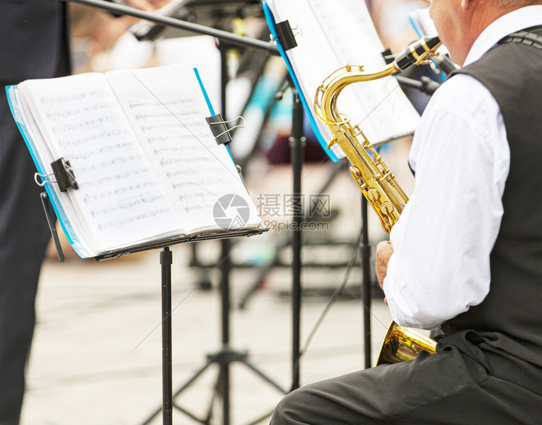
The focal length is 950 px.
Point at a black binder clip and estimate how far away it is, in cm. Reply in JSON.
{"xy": [59, 175], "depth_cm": 138.9}
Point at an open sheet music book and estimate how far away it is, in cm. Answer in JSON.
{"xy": [132, 158], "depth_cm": 145.8}
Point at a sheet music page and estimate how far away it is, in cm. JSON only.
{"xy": [100, 158], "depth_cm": 144.1}
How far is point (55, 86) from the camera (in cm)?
145.9
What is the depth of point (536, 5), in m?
1.272
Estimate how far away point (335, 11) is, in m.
1.796
